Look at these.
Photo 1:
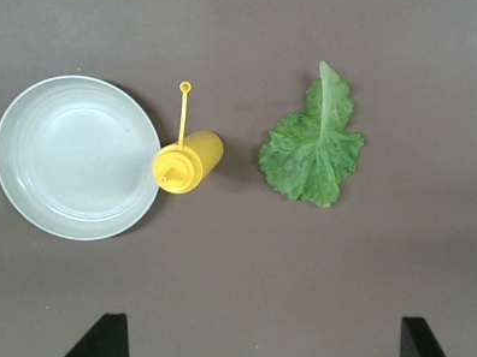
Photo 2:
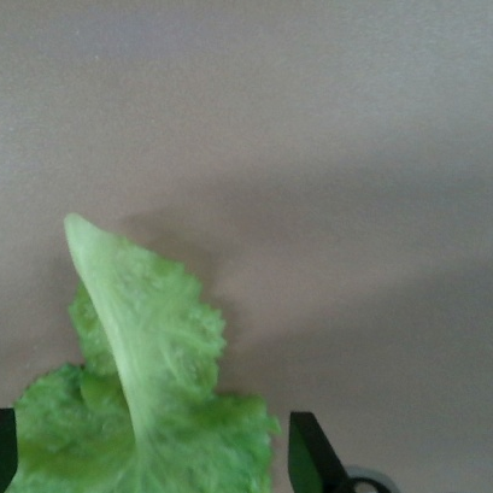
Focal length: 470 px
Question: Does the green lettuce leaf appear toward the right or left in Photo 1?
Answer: Right.

